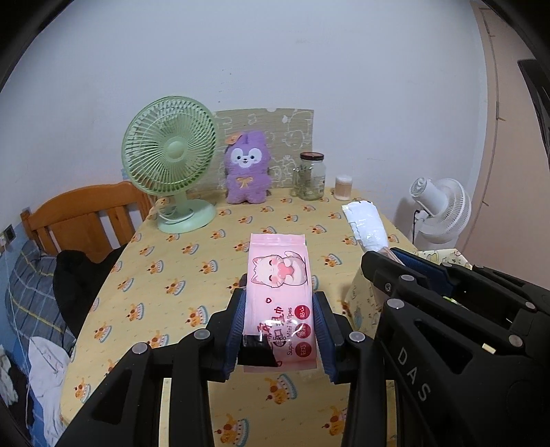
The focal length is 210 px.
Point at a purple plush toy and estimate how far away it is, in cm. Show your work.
Pixel: (247, 154)
Edge pixels: (225, 168), (268, 166)
Span in pixels = sqrt((268 - 225)^2 + (168 - 166)^2) = 43 px
Real span: about 12.5 cm
Depth = focal length * real span / span in pixels = 210 * 12.5 / 43 = 61.0 cm
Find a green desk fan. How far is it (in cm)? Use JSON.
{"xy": [168, 143], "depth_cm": 33.9}
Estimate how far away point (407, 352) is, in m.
0.05
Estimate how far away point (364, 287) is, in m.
0.24
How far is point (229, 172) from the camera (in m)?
0.59
